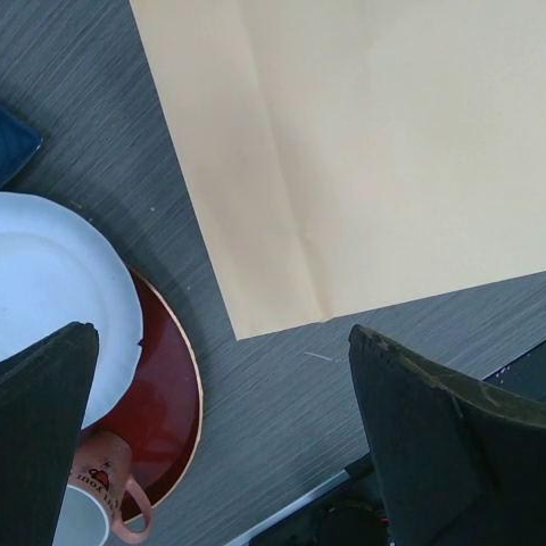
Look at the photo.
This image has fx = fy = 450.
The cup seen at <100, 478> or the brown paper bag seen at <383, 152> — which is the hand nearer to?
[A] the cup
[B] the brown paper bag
B
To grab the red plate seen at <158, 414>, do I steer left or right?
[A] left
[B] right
A
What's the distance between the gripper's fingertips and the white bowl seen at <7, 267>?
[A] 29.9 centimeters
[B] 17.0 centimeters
A
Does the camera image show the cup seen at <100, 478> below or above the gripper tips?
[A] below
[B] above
A
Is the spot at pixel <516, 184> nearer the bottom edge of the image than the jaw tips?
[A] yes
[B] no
B
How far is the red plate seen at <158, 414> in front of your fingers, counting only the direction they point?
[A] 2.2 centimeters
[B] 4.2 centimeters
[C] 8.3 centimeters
C
